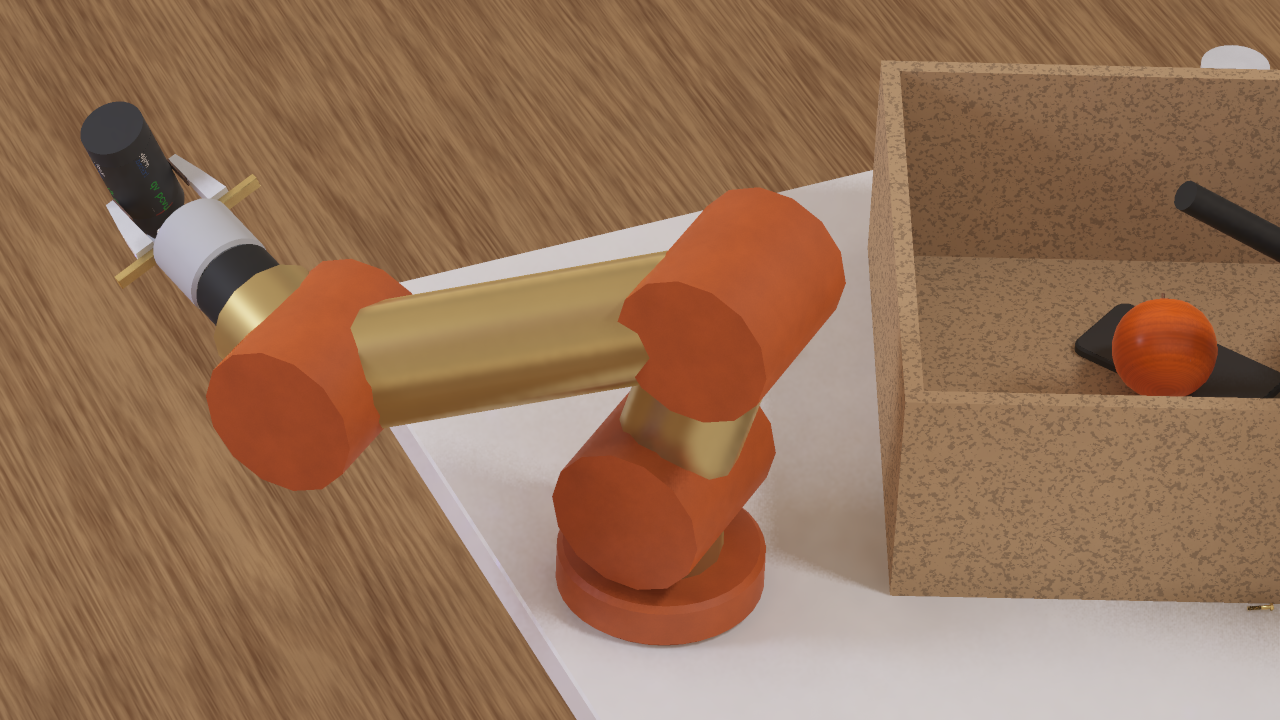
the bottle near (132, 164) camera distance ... 3.82 meters
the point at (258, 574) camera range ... 4.83 meters
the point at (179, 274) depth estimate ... 3.79 meters
